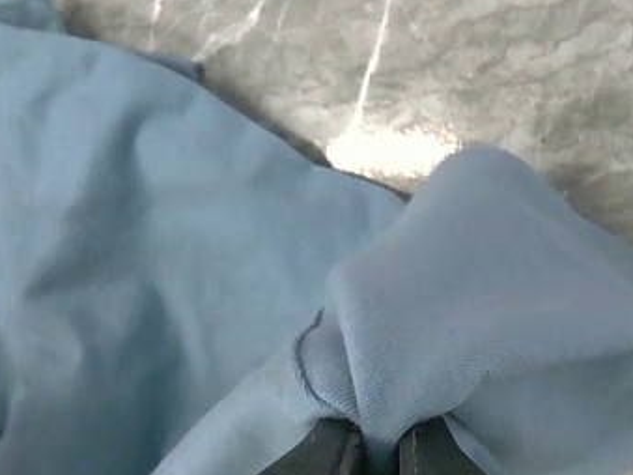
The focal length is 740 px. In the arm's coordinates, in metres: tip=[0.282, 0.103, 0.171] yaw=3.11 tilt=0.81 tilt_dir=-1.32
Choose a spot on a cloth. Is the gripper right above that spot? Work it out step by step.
Cloth: pixel (135, 296)
Where the gripper would land: (517, 311)
Offset right in the picture ~ -0.164 m
Offset up in the picture ~ 0.005 m
Picture right, in the arm's axes = (cos(yaw), sin(yaw)) = (cos(3.11), sin(3.11)) = (-1.000, 0.032)
Picture up, in the arm's axes = (-sin(yaw), cos(yaw)) = (-0.032, -1.000)
Move = offset right * picture right + offset up * picture up = -0.164 * (-1.000, 0.032) + 0.005 * (-0.032, -1.000) = (0.164, -0.010) m
New position = tip + move = (0.282, 0.103) + (0.164, -0.010) = (0.446, 0.093) m
Distance to move = sqrt(0.164**2 + (-0.010)**2) = 0.164 m
Lined up (within 0.02 m)? 0.164 >= 0.02, so no
